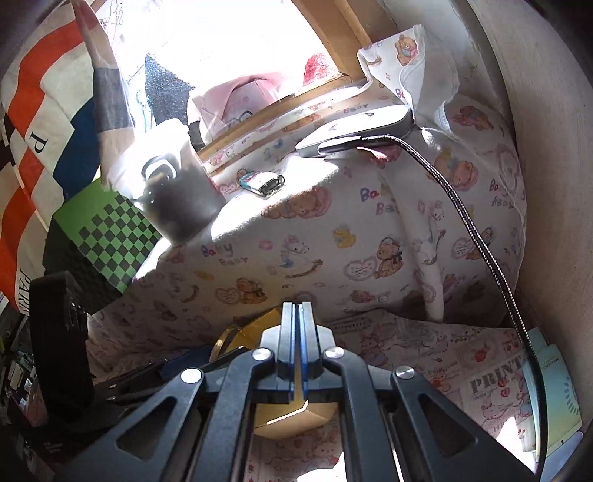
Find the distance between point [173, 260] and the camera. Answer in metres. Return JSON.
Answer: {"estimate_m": 0.190}
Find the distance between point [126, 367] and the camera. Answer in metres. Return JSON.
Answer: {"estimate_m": 0.339}
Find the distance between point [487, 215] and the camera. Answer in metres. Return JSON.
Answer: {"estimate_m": 0.138}
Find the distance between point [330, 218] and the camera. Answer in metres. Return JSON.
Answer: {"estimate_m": 0.152}
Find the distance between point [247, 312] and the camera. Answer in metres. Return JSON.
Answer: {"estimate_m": 0.228}
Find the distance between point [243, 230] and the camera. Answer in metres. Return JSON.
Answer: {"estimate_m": 0.162}
